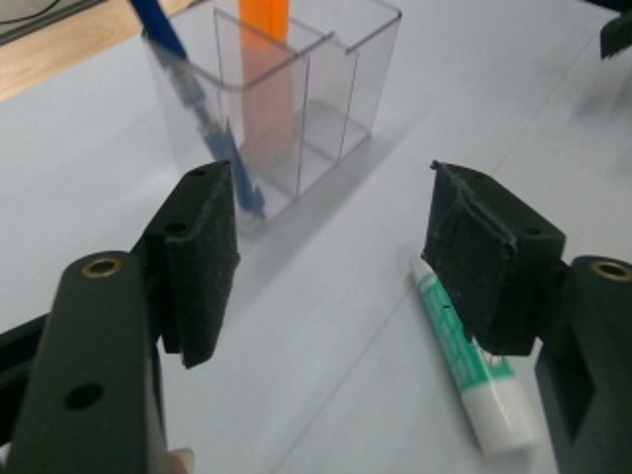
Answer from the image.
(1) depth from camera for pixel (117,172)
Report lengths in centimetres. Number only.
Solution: 26.5
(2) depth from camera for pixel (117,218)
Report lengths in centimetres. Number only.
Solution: 24.5
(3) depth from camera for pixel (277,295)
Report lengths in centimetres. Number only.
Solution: 22.4
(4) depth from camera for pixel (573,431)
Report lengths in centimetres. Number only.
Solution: 7.0
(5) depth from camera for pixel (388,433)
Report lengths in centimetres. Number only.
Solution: 19.0
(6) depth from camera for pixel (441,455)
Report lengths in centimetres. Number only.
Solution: 18.7
